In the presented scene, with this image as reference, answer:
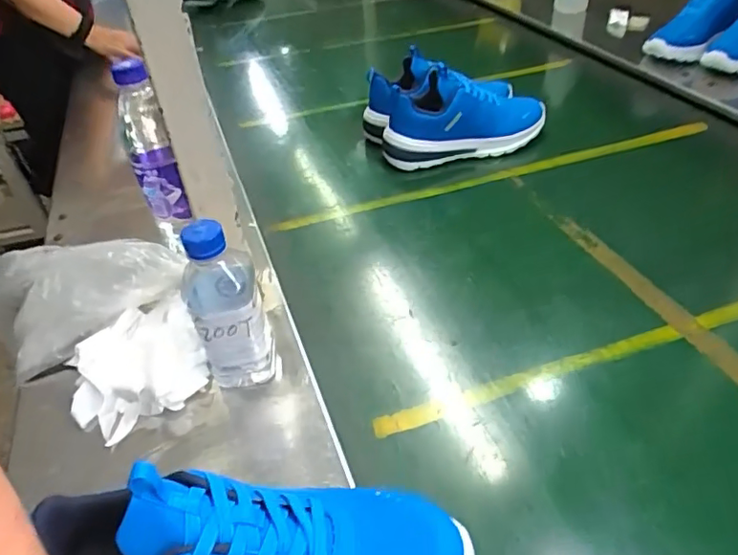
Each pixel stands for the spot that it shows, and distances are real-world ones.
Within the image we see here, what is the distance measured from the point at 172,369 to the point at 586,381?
383 mm

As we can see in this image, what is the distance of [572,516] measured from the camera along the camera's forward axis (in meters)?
0.428

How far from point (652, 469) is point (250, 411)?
339mm

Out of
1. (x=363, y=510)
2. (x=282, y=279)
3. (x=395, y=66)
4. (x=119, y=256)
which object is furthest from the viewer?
(x=395, y=66)

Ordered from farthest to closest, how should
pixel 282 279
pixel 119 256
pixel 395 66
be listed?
pixel 395 66 > pixel 282 279 > pixel 119 256

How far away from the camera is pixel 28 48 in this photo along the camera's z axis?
112.7cm

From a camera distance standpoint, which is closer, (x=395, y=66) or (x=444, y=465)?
(x=444, y=465)

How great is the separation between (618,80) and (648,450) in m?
0.824

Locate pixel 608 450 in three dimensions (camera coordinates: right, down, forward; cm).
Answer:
(19.8, 14.3, 46.0)

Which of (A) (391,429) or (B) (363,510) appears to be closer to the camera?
(B) (363,510)

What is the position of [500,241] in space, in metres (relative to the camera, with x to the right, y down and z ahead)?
(0.155, -0.042, 0.653)

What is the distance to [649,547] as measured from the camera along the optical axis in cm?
40.5

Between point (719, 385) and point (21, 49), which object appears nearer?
point (719, 385)

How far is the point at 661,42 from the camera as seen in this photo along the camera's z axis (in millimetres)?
1007

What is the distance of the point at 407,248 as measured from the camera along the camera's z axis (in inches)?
27.01

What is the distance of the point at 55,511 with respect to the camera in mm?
325

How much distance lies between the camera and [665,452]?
0.453 m

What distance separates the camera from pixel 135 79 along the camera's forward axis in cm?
52.1

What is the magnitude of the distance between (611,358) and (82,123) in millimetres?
1159

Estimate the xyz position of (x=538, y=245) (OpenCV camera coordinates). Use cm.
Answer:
(19.7, -3.7, 64.6)

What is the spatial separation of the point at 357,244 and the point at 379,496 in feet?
1.217

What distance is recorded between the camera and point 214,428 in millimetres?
490

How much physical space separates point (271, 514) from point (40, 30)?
117.0cm
